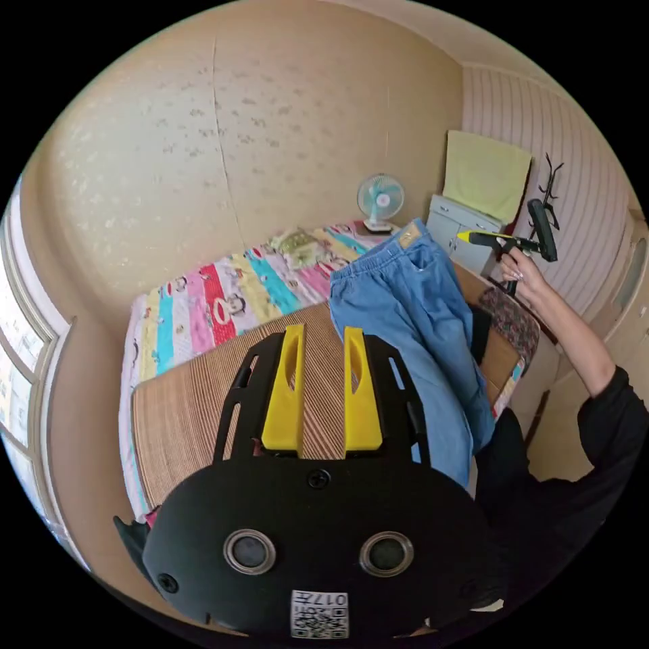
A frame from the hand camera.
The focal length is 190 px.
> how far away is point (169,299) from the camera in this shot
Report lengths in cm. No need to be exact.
Its depth is about 89 cm.
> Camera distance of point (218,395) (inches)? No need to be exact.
It's roughly 22 in from the lens.
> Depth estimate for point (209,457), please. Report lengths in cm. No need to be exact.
42 cm.
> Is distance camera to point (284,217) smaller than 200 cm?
yes
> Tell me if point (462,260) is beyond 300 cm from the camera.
no
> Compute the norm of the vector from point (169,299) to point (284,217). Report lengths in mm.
Roughly 935 mm in a straight line.
